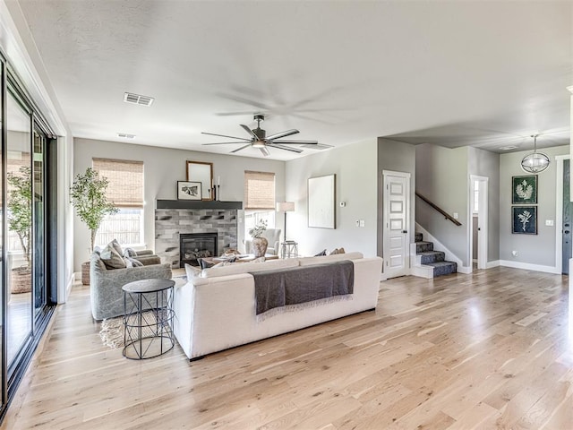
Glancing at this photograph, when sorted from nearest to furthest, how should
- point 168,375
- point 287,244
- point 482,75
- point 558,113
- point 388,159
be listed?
point 168,375 < point 482,75 < point 558,113 < point 388,159 < point 287,244

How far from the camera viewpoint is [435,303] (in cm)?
441

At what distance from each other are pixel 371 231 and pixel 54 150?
529cm

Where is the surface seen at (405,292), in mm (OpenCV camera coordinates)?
(1939, 1266, 5008)

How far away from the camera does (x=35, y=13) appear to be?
7.16ft

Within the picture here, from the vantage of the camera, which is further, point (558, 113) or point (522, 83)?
point (558, 113)

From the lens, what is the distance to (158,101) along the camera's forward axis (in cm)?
390

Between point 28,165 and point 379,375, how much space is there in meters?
3.82

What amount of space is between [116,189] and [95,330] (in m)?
3.59

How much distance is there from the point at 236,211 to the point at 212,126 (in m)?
2.89

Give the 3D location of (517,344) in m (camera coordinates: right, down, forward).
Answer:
(2.31, 1.29, 3.06)

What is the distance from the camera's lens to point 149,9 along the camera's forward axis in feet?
6.92

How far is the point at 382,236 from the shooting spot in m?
5.90

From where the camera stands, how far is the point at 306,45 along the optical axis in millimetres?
2555

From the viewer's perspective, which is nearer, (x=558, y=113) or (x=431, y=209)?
(x=558, y=113)

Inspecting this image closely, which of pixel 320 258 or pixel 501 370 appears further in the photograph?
pixel 320 258

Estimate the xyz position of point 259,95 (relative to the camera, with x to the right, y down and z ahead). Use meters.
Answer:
(-0.33, -1.43, 3.66)

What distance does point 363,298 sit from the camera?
390 centimetres

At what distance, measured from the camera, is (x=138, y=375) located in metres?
2.48

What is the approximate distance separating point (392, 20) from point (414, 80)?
3.89 feet

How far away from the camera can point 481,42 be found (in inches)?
98.4

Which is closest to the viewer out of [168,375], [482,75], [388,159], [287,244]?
[168,375]

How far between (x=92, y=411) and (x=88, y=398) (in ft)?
0.62
